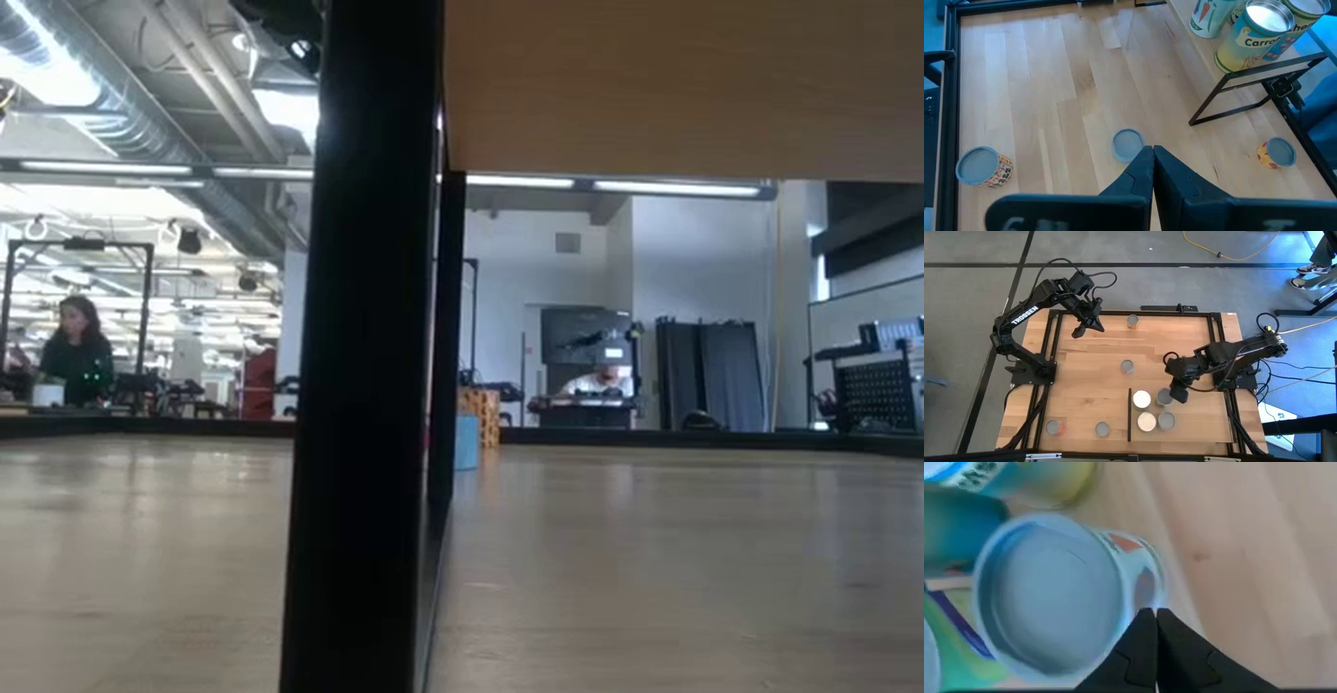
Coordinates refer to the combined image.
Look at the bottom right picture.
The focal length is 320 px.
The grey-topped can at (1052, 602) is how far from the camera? 12.4 centimeters.
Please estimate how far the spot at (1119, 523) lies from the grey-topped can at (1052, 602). 8.7 centimeters.
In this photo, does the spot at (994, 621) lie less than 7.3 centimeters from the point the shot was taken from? Nope.
